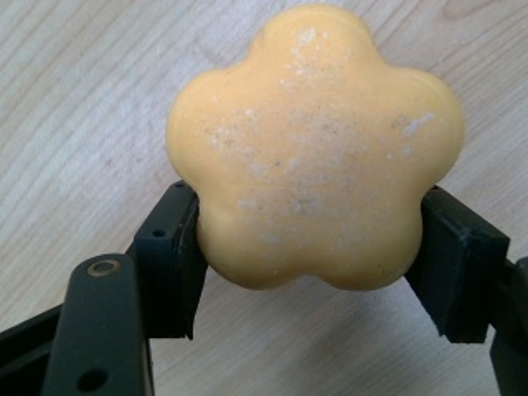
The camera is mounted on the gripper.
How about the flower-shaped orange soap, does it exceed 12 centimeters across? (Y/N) N
